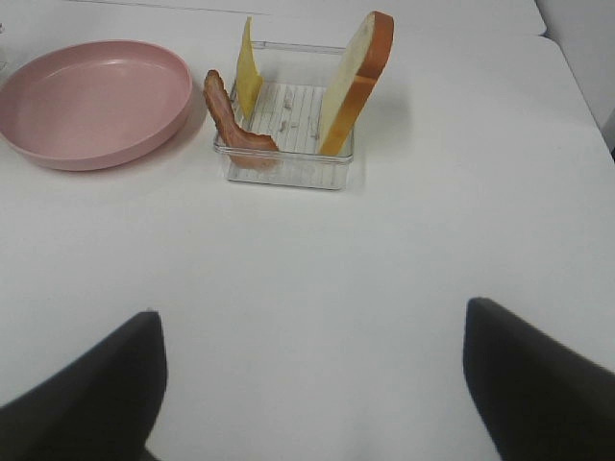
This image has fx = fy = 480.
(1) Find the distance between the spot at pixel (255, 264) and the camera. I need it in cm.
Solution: Seen from the camera, the spot at pixel (255, 264) lies at a depth of 41.3 centimetres.
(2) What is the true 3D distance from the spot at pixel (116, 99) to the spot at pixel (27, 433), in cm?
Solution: Going straight from the spot at pixel (116, 99) to the spot at pixel (27, 433) covers 53.0 centimetres.
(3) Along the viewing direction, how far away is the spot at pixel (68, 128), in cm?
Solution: The spot at pixel (68, 128) is at a depth of 51.0 centimetres.
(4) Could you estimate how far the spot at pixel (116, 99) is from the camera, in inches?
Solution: The spot at pixel (116, 99) is at a depth of 21.4 inches.
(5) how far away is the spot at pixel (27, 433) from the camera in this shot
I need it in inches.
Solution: The camera sees the spot at pixel (27, 433) at a depth of 2.7 inches.
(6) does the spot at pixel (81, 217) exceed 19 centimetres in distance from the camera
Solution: yep
